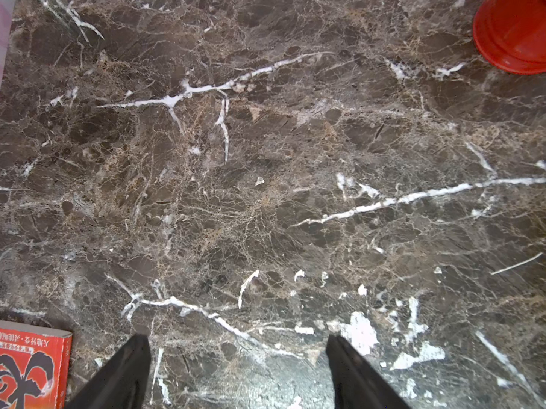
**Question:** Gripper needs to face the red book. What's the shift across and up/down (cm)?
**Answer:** The move is 25.7 cm to the left and 19.2 cm down.

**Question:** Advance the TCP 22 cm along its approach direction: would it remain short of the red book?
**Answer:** no

